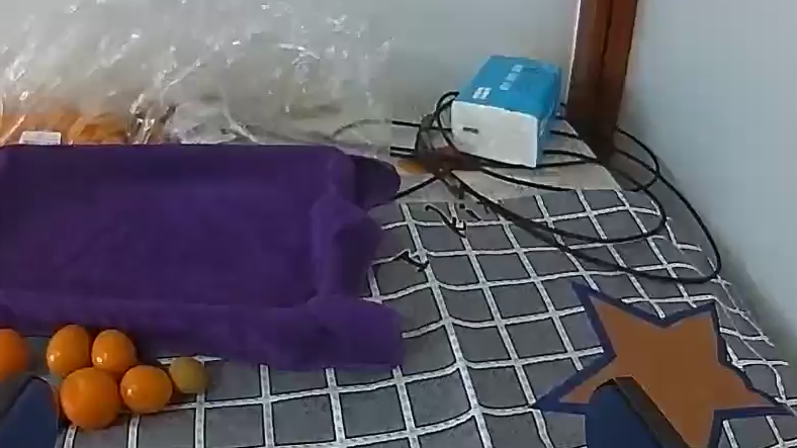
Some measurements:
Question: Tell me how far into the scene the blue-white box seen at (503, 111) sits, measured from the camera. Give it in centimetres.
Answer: 57.4

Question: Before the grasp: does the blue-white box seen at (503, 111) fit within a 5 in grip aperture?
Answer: Yes

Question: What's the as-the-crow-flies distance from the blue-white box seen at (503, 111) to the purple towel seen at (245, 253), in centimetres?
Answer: 27.8

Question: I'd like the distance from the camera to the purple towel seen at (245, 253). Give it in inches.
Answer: 19.3

